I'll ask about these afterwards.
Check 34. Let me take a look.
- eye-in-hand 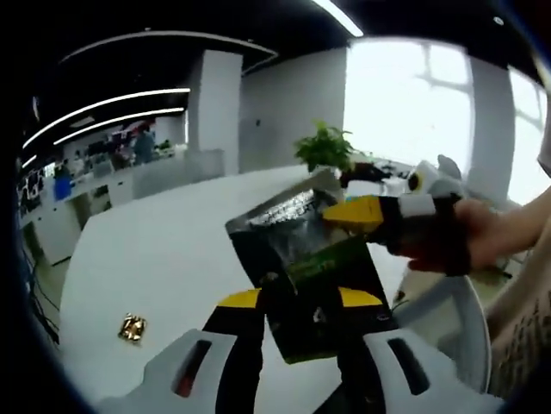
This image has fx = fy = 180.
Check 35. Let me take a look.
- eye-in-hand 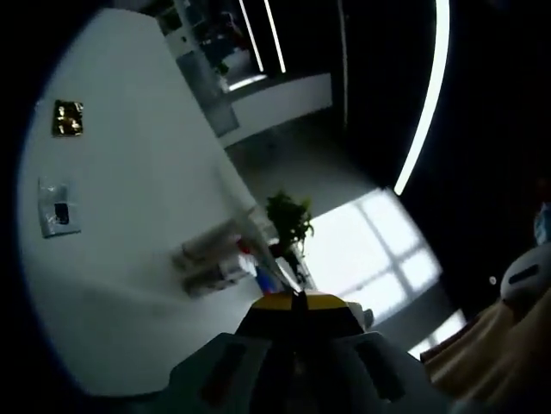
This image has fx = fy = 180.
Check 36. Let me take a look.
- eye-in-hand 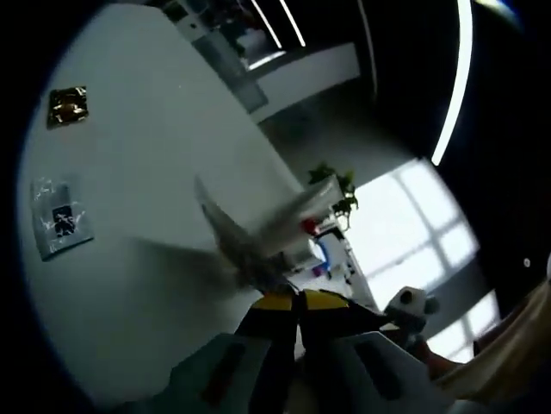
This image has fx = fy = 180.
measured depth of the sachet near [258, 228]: 23.6 cm.
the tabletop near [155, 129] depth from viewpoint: 19.6 cm.
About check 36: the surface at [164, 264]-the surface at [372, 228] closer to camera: The surface at [164, 264].
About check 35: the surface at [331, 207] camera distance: 262.8 cm.
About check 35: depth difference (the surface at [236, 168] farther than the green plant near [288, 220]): 205.9 cm.
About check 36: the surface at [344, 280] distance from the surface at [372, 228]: 108.4 cm.
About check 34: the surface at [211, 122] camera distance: 223.2 cm.
